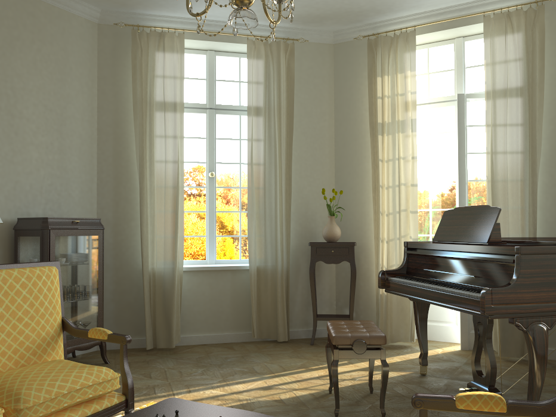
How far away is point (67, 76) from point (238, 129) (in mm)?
1966

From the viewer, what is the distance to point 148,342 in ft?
18.1

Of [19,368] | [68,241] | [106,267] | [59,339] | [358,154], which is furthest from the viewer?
[358,154]

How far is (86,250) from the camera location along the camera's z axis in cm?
487

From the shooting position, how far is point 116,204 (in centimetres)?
571

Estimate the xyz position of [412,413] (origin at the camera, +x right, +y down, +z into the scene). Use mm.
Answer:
(922, 1407, 3597)

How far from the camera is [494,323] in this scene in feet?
16.9

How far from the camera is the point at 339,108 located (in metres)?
6.31

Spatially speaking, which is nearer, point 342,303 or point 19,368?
point 19,368

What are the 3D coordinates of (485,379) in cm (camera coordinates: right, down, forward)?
(154, 127, 390)

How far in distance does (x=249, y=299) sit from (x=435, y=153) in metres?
2.70

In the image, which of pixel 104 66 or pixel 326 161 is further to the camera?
pixel 326 161

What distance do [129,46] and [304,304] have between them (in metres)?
3.49

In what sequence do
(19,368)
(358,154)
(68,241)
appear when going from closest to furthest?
(19,368) < (68,241) < (358,154)

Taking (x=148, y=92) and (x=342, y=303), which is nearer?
(x=148, y=92)

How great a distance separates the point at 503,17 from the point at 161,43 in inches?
138

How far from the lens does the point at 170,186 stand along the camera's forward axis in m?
5.65

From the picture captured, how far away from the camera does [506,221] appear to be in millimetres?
5088

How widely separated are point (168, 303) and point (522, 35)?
4.44 metres

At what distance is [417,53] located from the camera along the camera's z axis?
6.16m

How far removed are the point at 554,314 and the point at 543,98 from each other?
2.60 meters

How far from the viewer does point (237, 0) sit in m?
2.23

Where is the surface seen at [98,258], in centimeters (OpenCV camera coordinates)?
(-169, 47, 499)
